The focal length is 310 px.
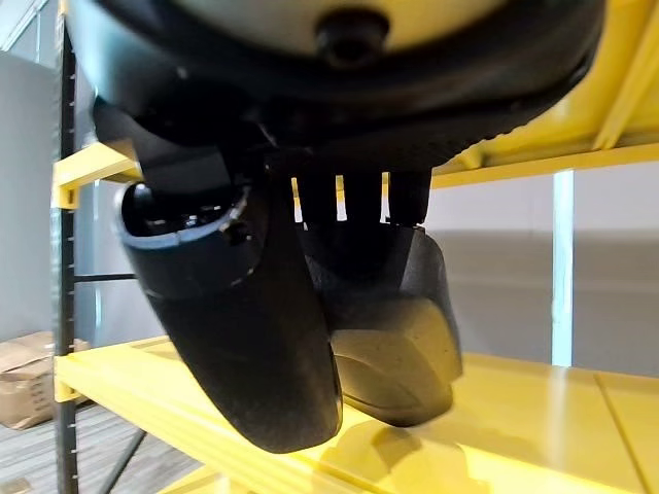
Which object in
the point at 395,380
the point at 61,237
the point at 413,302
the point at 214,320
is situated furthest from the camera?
the point at 61,237

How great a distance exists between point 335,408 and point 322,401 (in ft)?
0.039

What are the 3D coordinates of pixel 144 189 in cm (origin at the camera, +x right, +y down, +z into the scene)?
(-3.6, -1.4, 6.2)

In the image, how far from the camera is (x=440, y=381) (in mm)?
134

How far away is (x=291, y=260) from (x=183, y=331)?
0.087 ft

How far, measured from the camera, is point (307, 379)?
3.07 inches

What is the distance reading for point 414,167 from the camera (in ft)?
0.259

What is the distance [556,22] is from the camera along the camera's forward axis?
1.85 inches

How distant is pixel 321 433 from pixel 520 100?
0.329 feet

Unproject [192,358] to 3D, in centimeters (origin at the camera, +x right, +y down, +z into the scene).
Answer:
(-3.0, 2.2, 6.9)

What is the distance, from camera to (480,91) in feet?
0.156

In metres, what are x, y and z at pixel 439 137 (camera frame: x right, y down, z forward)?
(0.021, -0.022, 0.058)

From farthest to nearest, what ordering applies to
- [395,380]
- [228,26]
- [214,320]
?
[395,380] > [214,320] > [228,26]

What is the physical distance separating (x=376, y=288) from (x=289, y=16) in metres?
0.069

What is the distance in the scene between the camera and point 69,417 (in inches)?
25.64

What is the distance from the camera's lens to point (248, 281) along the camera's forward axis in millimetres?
61

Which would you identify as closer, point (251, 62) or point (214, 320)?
point (251, 62)

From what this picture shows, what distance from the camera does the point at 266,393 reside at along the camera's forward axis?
77mm

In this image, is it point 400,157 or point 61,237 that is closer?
point 400,157

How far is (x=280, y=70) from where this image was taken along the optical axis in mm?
44

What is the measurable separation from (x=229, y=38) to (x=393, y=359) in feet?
0.331

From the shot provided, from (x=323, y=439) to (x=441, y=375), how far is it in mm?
55

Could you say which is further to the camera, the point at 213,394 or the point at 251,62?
the point at 213,394
